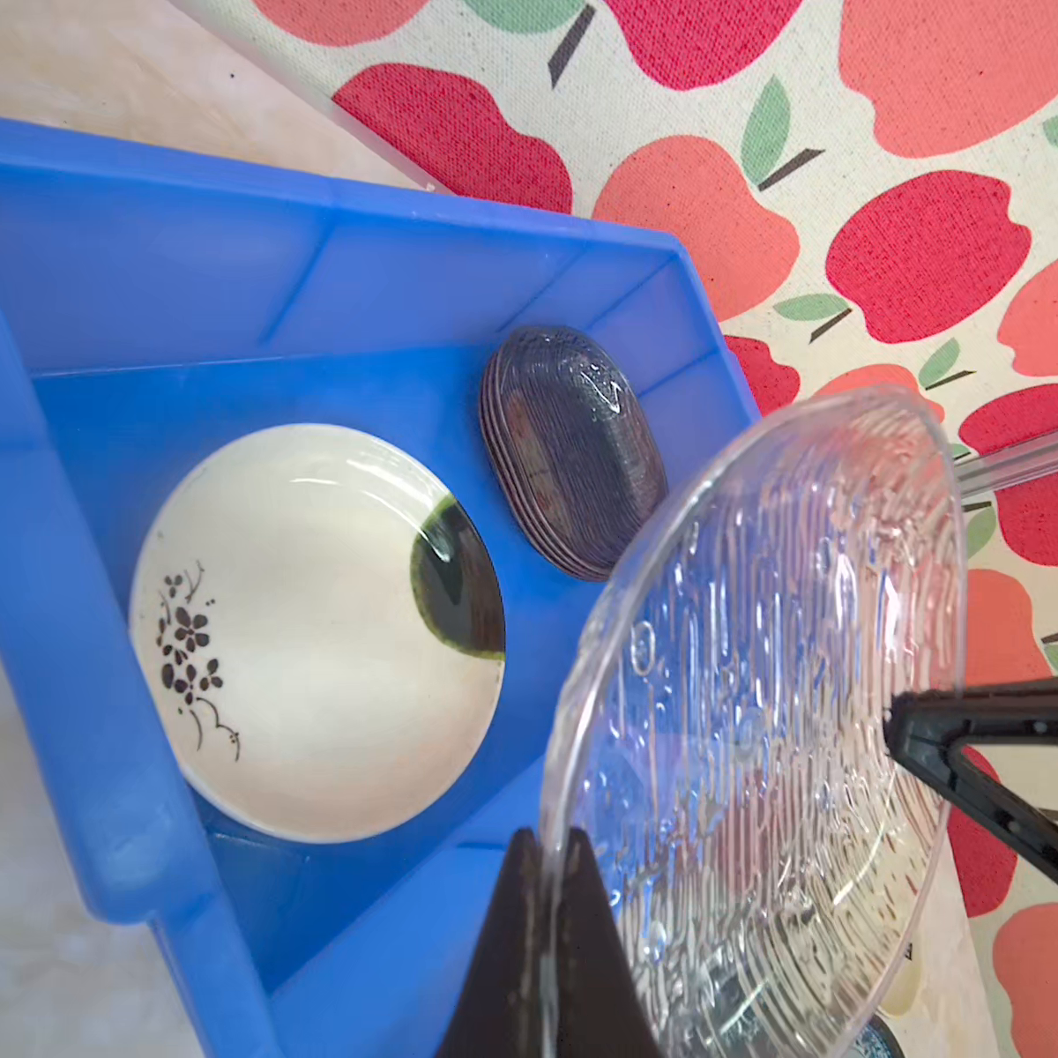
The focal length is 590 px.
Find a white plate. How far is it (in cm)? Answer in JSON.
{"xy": [317, 631], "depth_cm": 23.8}
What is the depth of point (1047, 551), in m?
0.696
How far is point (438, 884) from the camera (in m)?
0.236
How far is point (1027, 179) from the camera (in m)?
0.441
